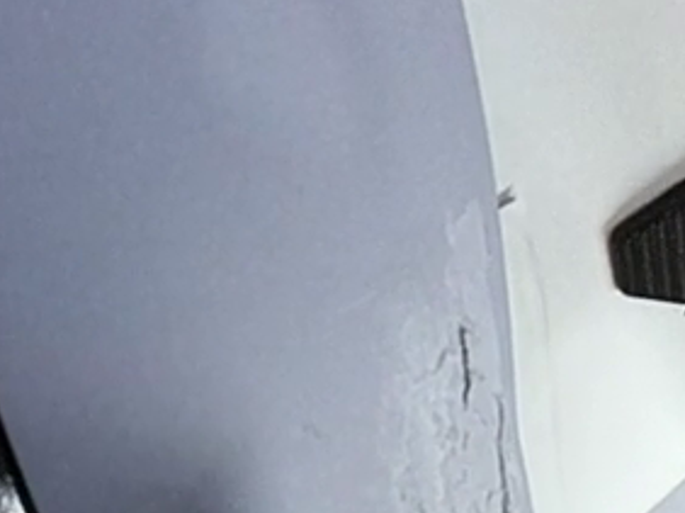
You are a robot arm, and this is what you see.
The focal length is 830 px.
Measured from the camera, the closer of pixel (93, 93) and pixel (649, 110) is pixel (93, 93).
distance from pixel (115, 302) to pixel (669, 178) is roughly 10.6 centimeters
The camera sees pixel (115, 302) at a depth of 9.7 centimeters.
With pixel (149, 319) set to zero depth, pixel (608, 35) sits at 3.8 centimeters.
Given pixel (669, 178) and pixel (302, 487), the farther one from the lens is pixel (669, 178).
